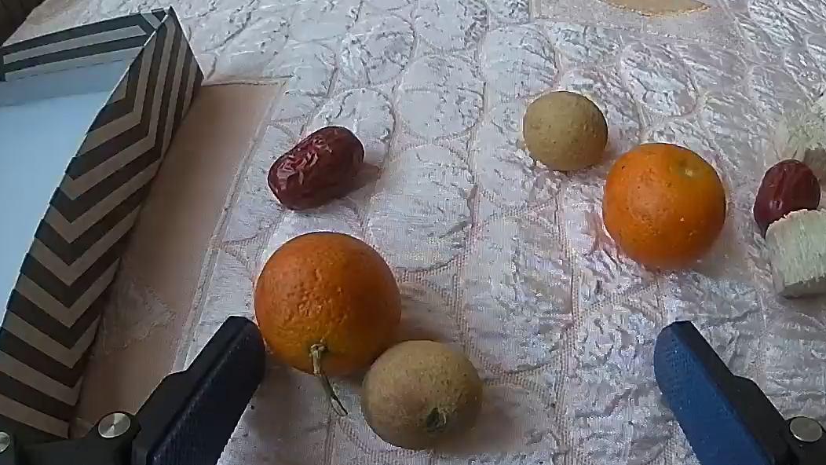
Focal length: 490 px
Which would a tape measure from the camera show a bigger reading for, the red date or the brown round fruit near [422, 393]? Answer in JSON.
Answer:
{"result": "the red date"}
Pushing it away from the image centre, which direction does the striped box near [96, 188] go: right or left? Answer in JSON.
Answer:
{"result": "left"}
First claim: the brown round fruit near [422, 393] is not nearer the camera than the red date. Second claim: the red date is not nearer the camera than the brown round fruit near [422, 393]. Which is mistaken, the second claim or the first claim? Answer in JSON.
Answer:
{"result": "the first claim"}
